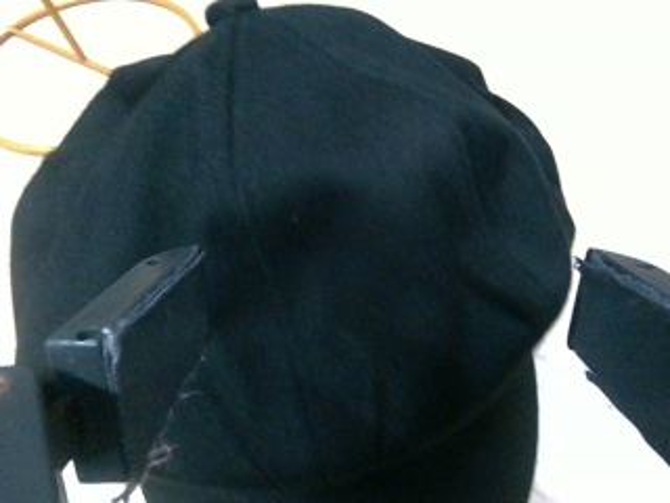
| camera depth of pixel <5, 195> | 273 mm |
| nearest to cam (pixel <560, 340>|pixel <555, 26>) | pixel <560, 340> |
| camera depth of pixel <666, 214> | 247 mm |
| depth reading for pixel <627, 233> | 242 mm |
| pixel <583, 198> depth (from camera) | 255 mm |
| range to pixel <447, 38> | 325 mm |
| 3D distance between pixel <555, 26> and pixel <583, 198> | 154 mm |
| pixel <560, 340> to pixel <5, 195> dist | 320 mm |
